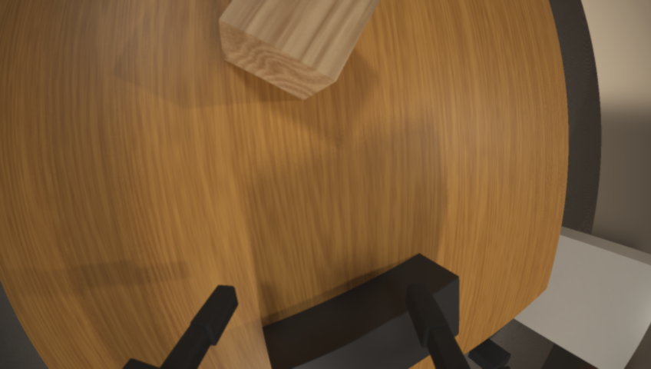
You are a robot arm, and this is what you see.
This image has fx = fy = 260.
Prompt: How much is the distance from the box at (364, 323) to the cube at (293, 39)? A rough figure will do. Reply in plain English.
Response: I'd say 18 cm.

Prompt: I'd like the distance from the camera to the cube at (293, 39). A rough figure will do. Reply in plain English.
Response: Approximately 11 cm.

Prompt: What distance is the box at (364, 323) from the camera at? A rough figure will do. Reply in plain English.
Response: 17 cm, roughly.

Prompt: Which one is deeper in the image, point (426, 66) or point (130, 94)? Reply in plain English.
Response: point (426, 66)

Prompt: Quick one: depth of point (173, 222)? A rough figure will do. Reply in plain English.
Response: It's about 16 cm away.

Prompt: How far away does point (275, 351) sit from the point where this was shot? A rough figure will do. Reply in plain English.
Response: I'd say 16 cm.

